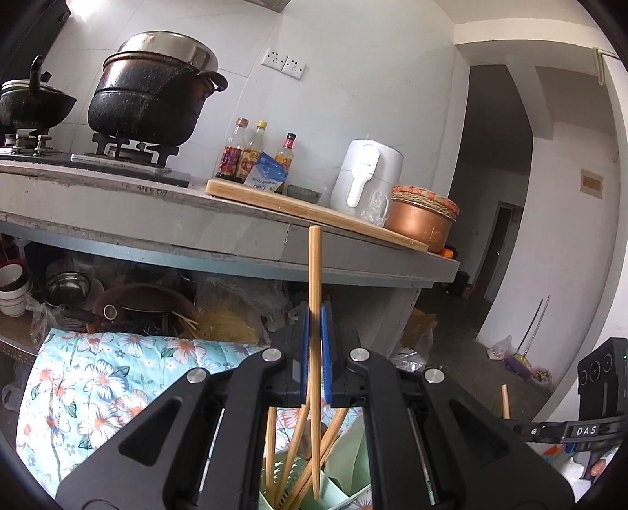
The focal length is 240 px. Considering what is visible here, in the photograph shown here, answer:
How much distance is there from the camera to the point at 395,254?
18.98 inches

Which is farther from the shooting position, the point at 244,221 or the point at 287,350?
the point at 244,221

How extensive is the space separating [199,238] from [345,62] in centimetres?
104.4

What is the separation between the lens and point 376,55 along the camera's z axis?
90.1 centimetres

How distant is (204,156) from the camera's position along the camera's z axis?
2.382 ft

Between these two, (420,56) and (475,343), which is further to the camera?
(475,343)

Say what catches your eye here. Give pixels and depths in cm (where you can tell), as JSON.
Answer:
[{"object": "pale green utensil holder", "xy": [345, 463]}, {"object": "grey concrete counter", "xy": [235, 232], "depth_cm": 30.6}, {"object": "floral quilt", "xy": [117, 373]}, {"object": "single wooden chopstick", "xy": [314, 283], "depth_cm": 12.0}]

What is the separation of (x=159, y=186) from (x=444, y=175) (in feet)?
5.360

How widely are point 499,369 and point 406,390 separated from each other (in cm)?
243.1

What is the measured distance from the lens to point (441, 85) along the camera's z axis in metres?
1.172

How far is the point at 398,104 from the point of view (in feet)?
3.460

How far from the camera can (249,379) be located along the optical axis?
0.211ft

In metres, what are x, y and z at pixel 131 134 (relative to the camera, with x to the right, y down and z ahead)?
(-0.332, -0.208, 0.302)

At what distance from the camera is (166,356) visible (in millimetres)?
297

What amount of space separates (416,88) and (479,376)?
82.48 inches

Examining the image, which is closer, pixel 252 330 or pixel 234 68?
pixel 252 330

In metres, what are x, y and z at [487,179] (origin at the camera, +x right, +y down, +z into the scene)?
(3.551, -1.451, 3.900)

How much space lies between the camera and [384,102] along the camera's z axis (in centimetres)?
101.1
